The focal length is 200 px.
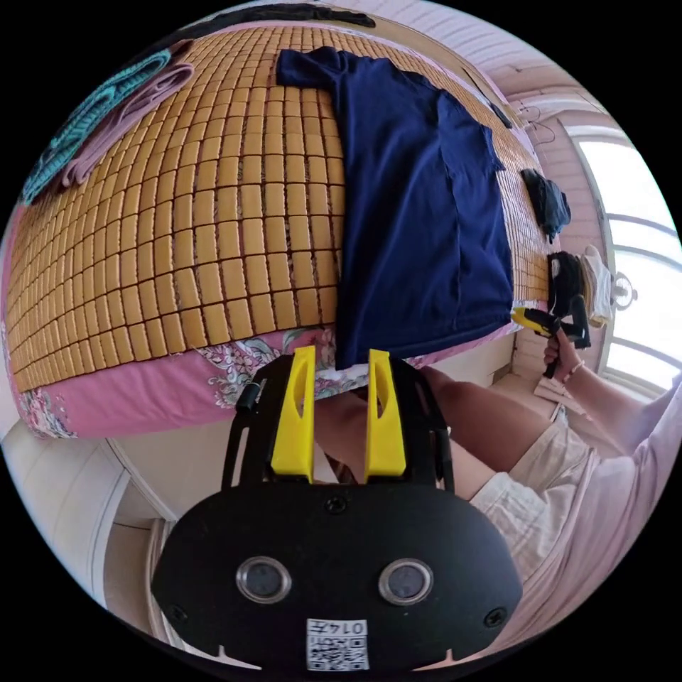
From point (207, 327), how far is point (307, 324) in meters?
0.107

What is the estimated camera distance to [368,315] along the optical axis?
0.787 feet

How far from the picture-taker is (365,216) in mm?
207

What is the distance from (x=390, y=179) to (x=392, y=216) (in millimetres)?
61

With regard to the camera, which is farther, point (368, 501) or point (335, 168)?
point (335, 168)

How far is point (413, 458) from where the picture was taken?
63 millimetres

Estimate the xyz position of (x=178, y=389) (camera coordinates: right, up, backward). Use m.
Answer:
(-0.184, -0.048, -0.176)

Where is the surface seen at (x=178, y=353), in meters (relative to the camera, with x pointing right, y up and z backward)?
(-0.172, -0.007, -0.167)

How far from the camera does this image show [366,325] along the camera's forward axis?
242 mm

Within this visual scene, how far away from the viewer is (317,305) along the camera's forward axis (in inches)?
8.43

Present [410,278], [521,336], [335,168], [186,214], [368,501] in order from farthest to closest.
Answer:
1. [521,336]
2. [410,278]
3. [335,168]
4. [186,214]
5. [368,501]

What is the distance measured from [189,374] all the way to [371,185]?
1.018 ft

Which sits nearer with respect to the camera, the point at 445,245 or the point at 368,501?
the point at 368,501

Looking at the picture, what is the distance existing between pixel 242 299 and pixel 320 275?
0.280ft

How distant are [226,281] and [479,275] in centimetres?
40.7

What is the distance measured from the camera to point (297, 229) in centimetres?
18.8

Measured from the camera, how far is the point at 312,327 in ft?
0.727

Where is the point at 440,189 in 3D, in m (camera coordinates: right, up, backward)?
(0.161, 0.259, -0.244)

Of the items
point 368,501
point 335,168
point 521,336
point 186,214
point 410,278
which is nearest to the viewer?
point 368,501

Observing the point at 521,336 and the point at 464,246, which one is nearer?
the point at 464,246

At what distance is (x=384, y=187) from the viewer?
0.209 m

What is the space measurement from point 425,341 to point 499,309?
242 mm

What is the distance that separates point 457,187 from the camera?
26.0cm
